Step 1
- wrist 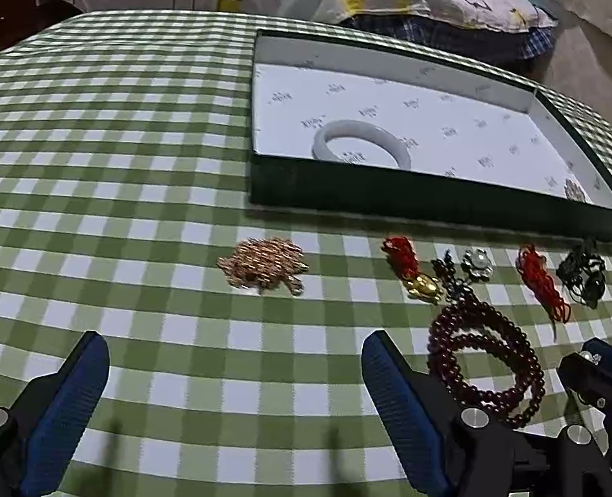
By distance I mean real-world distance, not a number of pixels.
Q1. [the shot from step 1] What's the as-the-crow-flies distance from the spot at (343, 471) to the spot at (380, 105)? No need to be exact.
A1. 11 inches

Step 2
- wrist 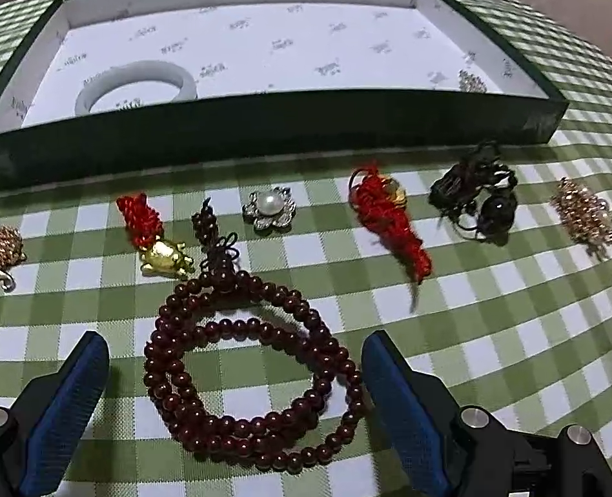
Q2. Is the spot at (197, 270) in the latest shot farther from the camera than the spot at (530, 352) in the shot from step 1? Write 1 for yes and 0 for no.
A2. 0

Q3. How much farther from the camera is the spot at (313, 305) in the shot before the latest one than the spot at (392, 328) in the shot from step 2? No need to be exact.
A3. 2 inches

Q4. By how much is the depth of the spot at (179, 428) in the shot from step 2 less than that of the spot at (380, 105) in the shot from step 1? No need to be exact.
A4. 9 inches

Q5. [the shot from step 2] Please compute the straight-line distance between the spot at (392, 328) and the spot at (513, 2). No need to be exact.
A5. 25 inches

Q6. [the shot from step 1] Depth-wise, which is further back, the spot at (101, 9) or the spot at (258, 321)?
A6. The spot at (101, 9)

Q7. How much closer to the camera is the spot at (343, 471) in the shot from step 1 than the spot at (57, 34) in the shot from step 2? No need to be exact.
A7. 4 inches

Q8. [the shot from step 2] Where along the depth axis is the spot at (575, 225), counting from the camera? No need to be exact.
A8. 7 inches

